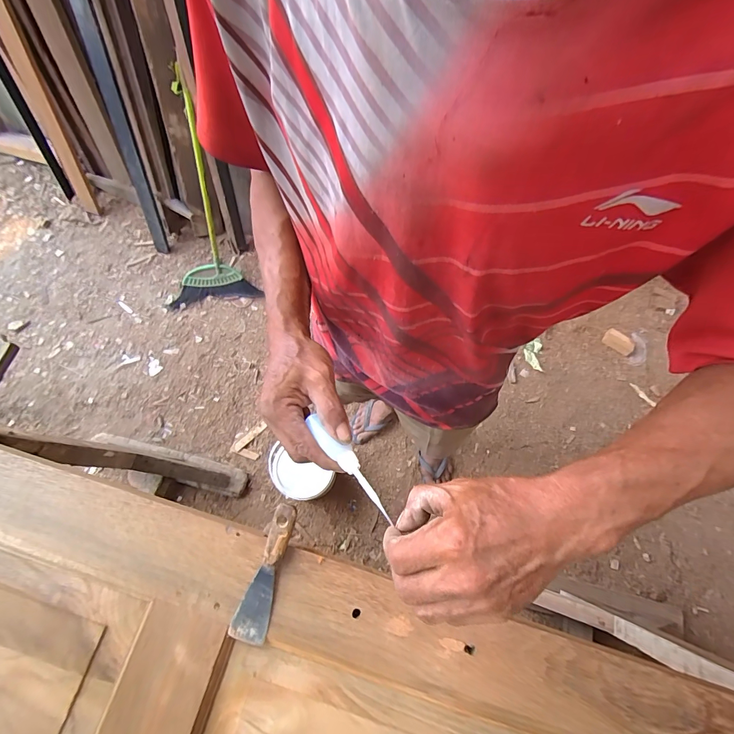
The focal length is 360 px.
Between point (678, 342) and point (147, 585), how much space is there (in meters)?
0.65

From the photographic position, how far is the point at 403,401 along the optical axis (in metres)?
0.61

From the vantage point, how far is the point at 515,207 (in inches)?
7.84

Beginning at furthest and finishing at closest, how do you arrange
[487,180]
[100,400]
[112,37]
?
1. [100,400]
2. [112,37]
3. [487,180]

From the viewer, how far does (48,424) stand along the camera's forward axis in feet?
4.37

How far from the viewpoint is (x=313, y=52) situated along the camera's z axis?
0.20 metres

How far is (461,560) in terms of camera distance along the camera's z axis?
0.23 meters

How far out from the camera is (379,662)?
17.57 inches

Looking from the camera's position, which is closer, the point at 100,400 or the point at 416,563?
the point at 416,563

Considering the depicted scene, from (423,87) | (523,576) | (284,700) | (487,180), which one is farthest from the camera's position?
(284,700)

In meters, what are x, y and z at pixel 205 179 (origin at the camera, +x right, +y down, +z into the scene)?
(-0.573, -0.663, 1.281)

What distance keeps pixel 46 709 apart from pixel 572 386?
60.69 inches

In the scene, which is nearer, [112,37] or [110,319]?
[112,37]

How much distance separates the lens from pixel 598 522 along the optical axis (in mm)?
238

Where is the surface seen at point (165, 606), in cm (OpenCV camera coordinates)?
(-25.8, 30.5, 46.2)

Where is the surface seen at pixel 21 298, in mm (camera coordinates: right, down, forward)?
(-1477, -293, 1549)

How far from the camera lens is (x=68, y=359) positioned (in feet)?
4.64

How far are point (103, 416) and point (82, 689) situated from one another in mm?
1109

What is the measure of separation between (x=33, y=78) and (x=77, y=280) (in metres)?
0.72

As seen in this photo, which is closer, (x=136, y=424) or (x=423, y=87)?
(x=423, y=87)

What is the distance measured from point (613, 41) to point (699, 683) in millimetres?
681

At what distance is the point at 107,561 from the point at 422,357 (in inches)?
19.35

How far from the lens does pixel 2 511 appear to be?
1.581 ft
